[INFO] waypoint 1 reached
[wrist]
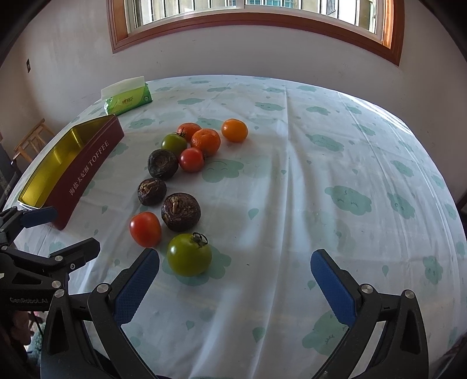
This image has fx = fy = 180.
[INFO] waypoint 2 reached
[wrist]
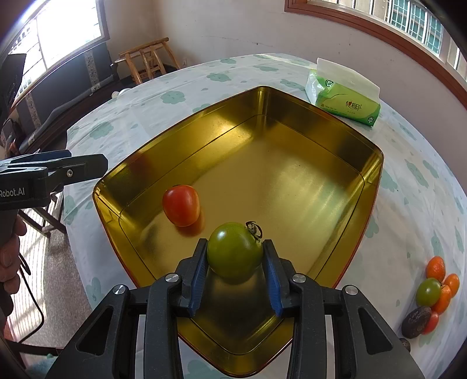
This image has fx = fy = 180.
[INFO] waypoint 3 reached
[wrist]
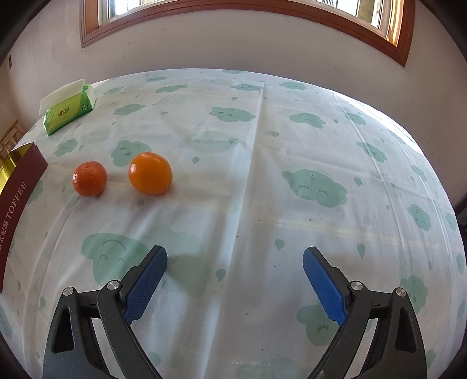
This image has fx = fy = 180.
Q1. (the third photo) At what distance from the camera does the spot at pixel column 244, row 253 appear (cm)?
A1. Roughly 12.1 centimeters from the viewpoint.

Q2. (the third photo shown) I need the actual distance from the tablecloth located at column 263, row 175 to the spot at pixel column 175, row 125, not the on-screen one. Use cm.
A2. Close to 13.7 centimeters.

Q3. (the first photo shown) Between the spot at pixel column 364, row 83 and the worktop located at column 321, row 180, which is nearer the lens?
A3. It's the worktop located at column 321, row 180.

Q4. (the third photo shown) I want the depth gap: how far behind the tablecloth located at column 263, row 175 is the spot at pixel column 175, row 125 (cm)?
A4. The gap is 4.7 centimeters.

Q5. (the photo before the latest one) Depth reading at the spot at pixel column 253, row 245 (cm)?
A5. About 10.0 centimeters.

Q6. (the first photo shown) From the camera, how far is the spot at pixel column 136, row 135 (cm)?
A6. Estimated at 29.9 centimeters.

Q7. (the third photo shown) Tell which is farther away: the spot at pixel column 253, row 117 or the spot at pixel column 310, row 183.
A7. It would be the spot at pixel column 253, row 117.

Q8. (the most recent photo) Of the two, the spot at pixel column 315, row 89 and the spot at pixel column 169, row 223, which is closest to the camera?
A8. The spot at pixel column 169, row 223, it seems.

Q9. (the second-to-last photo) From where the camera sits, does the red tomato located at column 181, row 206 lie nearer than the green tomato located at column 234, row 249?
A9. No.

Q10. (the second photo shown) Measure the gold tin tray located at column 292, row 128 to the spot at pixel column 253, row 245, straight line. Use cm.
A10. 18.6 centimeters or so.

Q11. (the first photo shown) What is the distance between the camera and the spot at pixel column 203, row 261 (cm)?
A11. Estimated at 13.2 centimeters.

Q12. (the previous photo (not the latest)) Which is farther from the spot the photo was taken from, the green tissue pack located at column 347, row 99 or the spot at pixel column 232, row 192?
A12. Looks like the green tissue pack located at column 347, row 99.

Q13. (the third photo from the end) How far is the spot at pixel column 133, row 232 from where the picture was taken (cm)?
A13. Around 14.8 centimeters.

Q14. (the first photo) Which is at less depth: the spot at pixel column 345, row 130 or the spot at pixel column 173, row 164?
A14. It looks like the spot at pixel column 173, row 164 is nearer.

